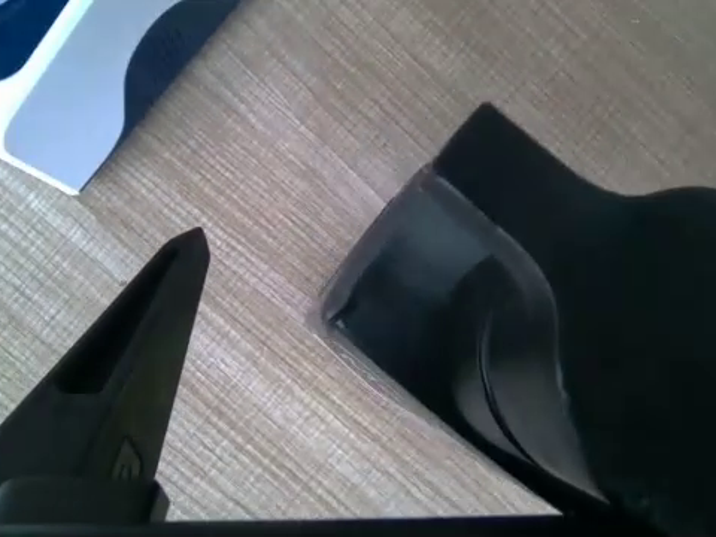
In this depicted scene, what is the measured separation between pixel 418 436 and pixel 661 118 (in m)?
0.167

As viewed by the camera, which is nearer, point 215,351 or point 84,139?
point 84,139

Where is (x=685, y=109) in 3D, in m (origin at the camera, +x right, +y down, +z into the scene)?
(0.140, -0.068, 0.206)

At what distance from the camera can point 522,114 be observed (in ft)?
0.647

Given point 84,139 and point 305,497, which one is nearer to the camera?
point 84,139

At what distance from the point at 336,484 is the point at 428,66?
0.550 feet

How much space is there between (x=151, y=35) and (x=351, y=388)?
0.446ft

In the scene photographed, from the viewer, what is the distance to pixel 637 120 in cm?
20.3

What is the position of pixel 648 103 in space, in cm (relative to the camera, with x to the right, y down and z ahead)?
(12.3, -7.0, 20.4)

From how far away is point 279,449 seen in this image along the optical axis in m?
0.185

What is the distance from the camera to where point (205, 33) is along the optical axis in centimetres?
16.4

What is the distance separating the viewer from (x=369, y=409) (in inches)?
7.44

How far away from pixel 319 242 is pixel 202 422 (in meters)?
0.081

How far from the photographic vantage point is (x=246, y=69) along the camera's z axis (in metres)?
0.184

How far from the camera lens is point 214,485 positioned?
183 mm

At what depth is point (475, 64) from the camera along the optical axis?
195 millimetres

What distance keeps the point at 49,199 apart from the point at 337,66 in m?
0.118

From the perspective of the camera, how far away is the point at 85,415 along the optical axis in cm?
7.3

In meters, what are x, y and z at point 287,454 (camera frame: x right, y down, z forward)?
(-0.027, 0.071, 0.186)

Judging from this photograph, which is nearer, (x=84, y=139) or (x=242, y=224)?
(x=84, y=139)
